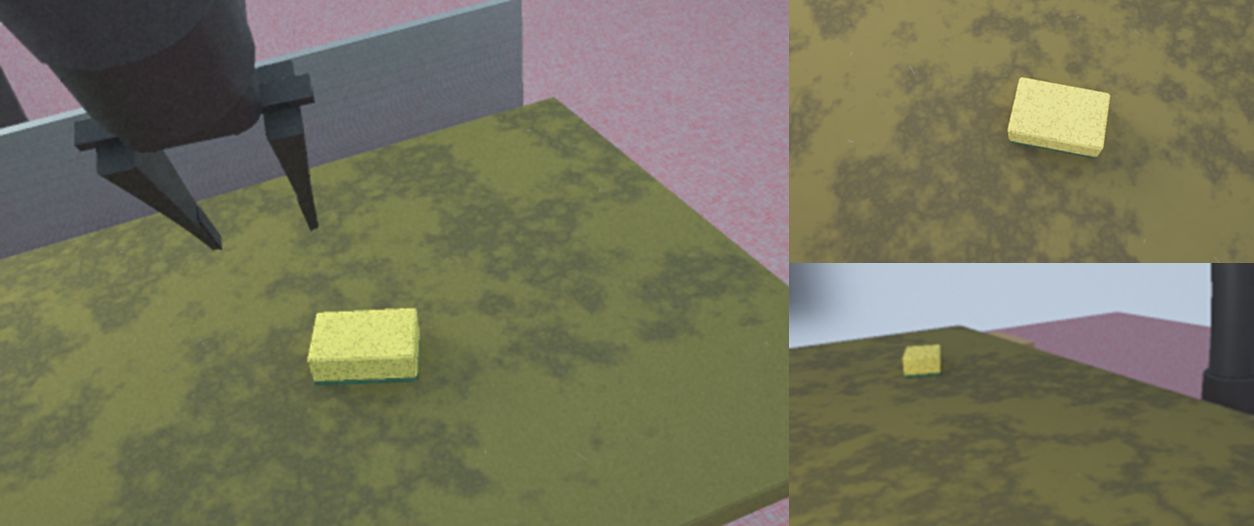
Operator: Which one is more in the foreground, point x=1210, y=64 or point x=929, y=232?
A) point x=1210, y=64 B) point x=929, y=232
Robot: B
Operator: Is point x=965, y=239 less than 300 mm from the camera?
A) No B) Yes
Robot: A
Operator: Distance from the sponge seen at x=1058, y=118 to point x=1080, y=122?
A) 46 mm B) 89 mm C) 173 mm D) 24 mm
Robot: D
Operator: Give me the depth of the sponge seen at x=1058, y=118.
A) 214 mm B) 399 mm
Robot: B
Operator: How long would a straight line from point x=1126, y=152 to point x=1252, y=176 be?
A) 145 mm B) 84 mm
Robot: A
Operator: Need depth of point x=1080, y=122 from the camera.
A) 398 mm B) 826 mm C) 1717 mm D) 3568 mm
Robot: A
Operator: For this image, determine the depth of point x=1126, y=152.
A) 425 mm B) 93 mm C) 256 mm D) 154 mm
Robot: A
